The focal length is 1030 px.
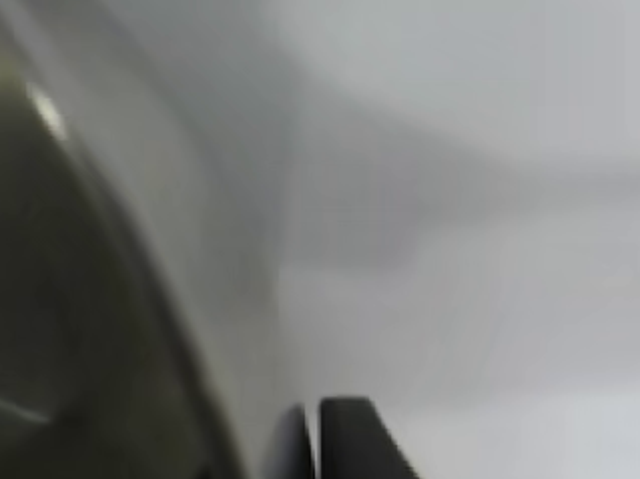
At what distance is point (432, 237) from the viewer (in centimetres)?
18.5

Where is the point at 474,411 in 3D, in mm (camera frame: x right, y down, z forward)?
(27, 31, 186)

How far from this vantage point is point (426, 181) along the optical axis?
0.184 m

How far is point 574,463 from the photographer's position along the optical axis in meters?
0.183

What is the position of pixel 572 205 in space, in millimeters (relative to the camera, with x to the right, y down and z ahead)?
(43, -6, 179)

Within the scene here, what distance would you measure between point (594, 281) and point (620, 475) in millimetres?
34

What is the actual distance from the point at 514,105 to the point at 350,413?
3.35 inches

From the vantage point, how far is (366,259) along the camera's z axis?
18.7 centimetres

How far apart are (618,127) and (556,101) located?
1.1 centimetres

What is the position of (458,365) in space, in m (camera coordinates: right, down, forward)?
(0.025, 0.023, 0.186)

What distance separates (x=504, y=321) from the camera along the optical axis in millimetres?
183

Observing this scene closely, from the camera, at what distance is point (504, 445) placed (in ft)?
0.608

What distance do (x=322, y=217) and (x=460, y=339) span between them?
3.3cm

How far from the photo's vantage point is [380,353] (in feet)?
0.619

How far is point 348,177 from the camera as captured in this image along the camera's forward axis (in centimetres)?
18.6

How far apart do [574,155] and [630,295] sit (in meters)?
0.026

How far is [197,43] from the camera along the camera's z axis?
7.38 inches
